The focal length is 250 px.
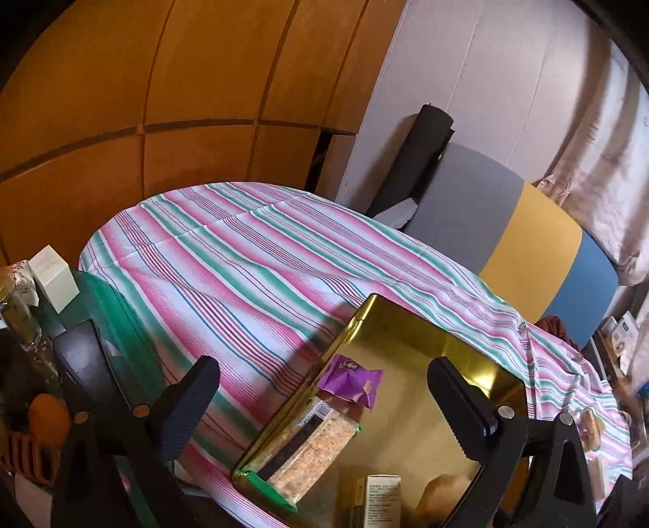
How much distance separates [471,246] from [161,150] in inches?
43.49

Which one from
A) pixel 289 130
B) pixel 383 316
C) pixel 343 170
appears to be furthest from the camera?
pixel 343 170

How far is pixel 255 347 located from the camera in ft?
0.859

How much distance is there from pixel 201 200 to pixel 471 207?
96.1 centimetres

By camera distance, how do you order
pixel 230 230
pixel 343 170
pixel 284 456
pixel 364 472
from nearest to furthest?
pixel 284 456, pixel 364 472, pixel 230 230, pixel 343 170

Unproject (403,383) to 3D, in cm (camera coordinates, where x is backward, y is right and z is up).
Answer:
(-27.9, 10.1, -12.2)

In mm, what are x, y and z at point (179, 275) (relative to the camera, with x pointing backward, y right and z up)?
(-308, -199, 12)

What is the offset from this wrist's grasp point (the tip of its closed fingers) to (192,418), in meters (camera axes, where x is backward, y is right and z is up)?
(0.054, -0.049, -0.016)

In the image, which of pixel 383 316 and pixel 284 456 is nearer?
pixel 284 456

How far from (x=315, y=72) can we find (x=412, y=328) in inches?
35.73

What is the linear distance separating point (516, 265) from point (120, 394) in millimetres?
1195

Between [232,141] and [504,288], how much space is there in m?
1.147

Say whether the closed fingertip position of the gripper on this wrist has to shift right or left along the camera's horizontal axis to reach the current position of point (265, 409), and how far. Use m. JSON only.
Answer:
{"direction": "left", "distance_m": 0.053}

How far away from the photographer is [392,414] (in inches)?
9.62

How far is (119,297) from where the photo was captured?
0.816ft

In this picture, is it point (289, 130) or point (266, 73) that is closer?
point (266, 73)

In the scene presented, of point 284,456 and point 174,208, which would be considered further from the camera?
point 174,208

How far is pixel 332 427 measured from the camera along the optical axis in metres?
0.193

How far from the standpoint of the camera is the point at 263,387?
22.9cm

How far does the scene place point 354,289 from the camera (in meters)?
0.379

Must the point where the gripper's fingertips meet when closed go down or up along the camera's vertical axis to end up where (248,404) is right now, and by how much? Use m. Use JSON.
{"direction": "down", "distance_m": 0.080}

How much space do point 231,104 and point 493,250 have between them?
3.492 feet

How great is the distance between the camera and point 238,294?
31.7 cm

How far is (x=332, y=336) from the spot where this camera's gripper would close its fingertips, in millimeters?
181

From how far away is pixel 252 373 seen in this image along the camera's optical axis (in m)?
0.236

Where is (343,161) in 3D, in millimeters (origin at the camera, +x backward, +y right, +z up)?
(-1254, 119, 677)

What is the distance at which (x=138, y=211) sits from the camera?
15.69 inches
